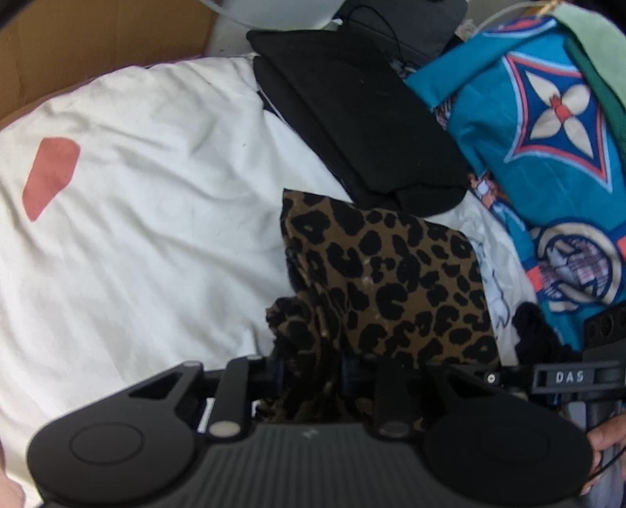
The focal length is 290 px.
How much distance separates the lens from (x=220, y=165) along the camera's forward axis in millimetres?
192

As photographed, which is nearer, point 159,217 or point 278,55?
point 159,217

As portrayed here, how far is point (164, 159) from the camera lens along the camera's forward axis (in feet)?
0.571

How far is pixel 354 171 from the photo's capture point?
219 mm

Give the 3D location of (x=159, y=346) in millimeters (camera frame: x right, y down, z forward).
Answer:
(-85, 39, 145)

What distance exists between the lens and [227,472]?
45 millimetres

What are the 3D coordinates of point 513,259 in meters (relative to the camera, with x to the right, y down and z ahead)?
(0.297, -0.025, 0.354)

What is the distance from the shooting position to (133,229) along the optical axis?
155mm

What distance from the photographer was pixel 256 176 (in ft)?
0.662

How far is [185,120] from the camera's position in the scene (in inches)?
7.48

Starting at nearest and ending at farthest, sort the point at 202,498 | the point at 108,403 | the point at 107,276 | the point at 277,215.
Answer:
the point at 202,498 < the point at 108,403 < the point at 107,276 < the point at 277,215

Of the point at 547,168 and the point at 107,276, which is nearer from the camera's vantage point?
the point at 107,276

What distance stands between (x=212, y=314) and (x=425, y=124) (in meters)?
0.315

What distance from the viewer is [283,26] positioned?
0.257 m

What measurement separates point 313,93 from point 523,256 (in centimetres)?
37.7

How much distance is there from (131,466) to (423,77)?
47.7 centimetres

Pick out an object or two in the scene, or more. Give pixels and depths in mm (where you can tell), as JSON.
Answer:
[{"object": "blue patterned cloth", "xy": [548, 176], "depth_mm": 277}, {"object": "white bedsheet", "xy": [149, 242], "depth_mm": 159}, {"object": "leopard-print garment", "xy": [391, 281]}]

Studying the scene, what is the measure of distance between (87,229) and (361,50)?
361mm
